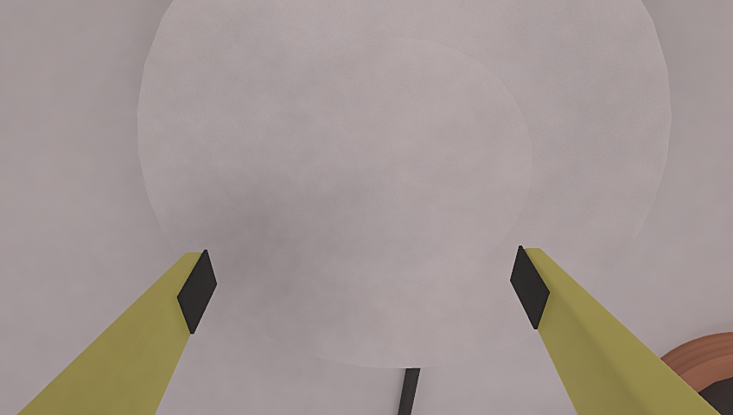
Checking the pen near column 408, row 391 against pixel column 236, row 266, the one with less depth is pixel column 236, row 266.
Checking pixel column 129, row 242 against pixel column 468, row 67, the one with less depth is pixel column 468, row 67.
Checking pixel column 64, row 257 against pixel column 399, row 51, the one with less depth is pixel column 399, row 51.
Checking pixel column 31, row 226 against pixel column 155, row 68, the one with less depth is pixel column 155, row 68.
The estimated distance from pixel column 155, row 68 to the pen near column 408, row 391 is 10.6 inches.
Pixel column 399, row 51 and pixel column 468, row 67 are 1.4 inches apart.
